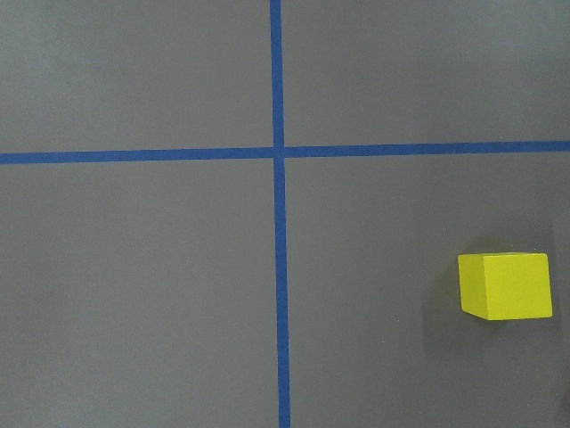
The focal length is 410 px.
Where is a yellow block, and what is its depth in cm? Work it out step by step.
Position in the image: (505, 285)
Endpoints: (503, 253), (506, 318)
Size in pixels = sqrt((506 - 503)**2 + (318 - 253)**2) = 65 px
Real size ~ 5.0 cm
Depth = focal length * real size / size in pixels = 410 * 5.0 / 65 = 31.5 cm
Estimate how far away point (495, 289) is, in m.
0.320
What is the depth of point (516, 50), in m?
0.382
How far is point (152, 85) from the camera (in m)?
0.383
